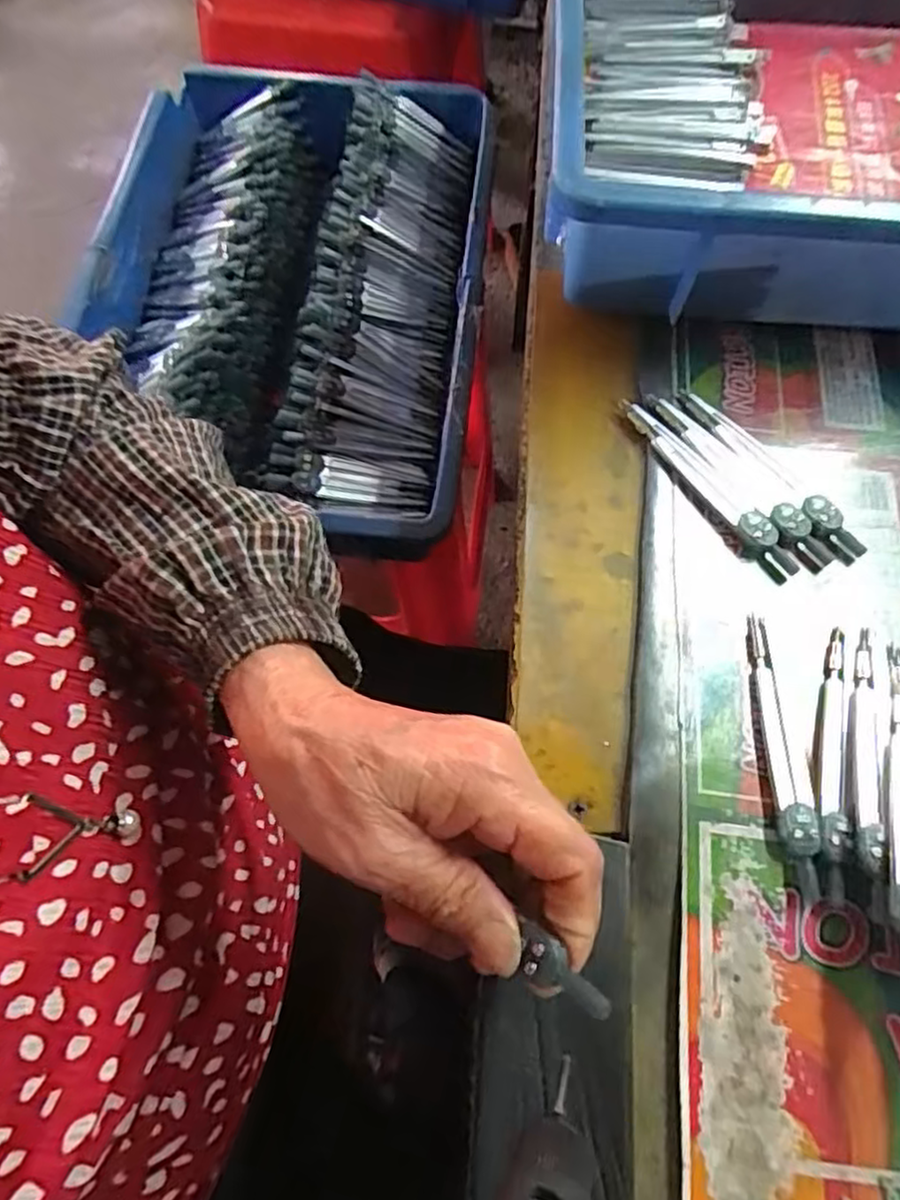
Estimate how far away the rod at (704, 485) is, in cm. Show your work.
Edges: (626, 399), (790, 577)
Actual size ~ 11.4 cm
Size in the image = sqrt((790 - 626)**2 + (577 - 399)**2) = 242 px
Focal length ~ 700 px
Depth = focal length * actual size / size in the image = 700 * 11.4 / 242 = 33.0 cm
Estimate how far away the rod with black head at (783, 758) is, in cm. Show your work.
Edges: (758, 616), (811, 903)
Actual size ~ 11.7 cm
Size in the image = sqrt((811 - 758)**2 + (903 - 616)**2) = 292 px
Depth = focal length * actual size / size in the image = 700 * 11.7 / 292 = 28.0 cm
